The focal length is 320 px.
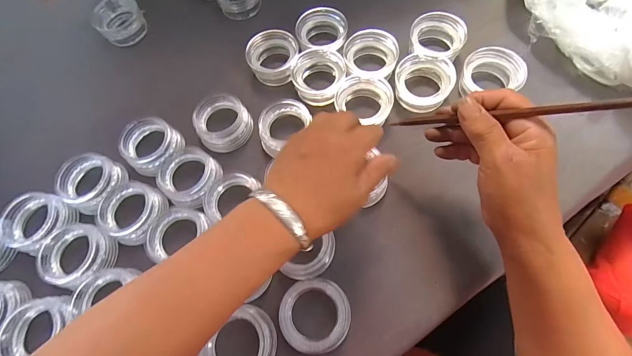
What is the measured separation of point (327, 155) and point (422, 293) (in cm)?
18.4

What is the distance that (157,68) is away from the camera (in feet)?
1.713

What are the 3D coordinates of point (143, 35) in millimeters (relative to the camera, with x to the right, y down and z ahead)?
(-275, -228, 508)

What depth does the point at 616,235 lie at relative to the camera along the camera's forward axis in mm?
471

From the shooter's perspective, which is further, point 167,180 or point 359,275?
point 167,180

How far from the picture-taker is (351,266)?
32.9cm

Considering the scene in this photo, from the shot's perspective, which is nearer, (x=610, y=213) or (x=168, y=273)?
(x=168, y=273)

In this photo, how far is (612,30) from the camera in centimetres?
39.3

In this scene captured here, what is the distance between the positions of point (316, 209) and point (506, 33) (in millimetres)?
395

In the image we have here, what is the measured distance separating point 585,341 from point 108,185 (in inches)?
18.19

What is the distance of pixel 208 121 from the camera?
16.08 inches

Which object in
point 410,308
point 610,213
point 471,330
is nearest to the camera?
point 410,308

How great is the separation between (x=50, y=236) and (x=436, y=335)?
52.6 centimetres

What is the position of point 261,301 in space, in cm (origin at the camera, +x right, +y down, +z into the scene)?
(-5.6, 12.7, 32.7)

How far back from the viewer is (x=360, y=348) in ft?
0.991

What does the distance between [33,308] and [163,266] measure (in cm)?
23.7

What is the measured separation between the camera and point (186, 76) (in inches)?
21.35

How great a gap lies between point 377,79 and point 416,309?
10.48 inches

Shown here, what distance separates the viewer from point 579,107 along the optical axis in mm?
212

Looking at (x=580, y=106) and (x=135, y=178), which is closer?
(x=580, y=106)

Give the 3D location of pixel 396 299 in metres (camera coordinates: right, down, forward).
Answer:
(0.081, 0.121, 0.317)

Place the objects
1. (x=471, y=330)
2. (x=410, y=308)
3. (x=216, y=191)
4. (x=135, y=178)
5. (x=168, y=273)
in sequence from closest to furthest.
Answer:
1. (x=168, y=273)
2. (x=410, y=308)
3. (x=216, y=191)
4. (x=135, y=178)
5. (x=471, y=330)

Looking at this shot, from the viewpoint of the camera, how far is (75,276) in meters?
0.322
